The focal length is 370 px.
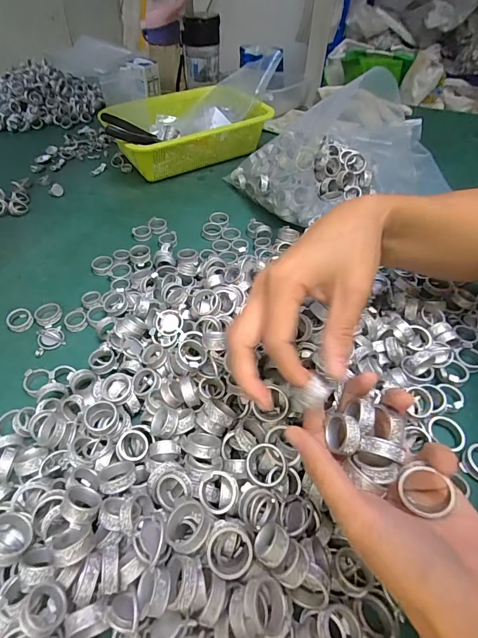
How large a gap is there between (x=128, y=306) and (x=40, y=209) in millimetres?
284

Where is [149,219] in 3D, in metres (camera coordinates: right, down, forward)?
(-0.129, -0.142, 0.514)

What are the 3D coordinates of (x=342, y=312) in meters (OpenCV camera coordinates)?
(0.058, -0.005, 0.222)

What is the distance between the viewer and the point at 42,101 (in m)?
0.752

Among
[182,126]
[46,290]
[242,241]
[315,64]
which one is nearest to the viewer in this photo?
[46,290]

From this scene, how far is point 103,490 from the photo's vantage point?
251 mm

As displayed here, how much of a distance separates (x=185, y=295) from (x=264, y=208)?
21.7 centimetres

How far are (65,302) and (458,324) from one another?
1.387ft

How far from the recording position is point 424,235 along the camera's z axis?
0.934ft

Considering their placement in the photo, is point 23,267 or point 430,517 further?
point 23,267

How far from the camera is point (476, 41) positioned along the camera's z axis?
1388 millimetres

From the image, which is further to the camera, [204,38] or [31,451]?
[204,38]

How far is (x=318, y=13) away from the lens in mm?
775

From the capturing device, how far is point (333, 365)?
218 mm

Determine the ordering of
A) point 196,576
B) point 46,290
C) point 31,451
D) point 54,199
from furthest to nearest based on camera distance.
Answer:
1. point 54,199
2. point 46,290
3. point 31,451
4. point 196,576

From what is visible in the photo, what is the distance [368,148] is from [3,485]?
70.3 cm

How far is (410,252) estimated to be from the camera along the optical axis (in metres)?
0.293

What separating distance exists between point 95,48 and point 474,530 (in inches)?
51.66

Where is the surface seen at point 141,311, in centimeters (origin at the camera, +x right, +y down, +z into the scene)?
(-10.0, -0.9, 37.0)

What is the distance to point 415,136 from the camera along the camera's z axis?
0.665 meters

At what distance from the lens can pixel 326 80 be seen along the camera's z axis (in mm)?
1616

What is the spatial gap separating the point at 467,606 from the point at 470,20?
79.07 inches

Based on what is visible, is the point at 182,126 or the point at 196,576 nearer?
the point at 196,576
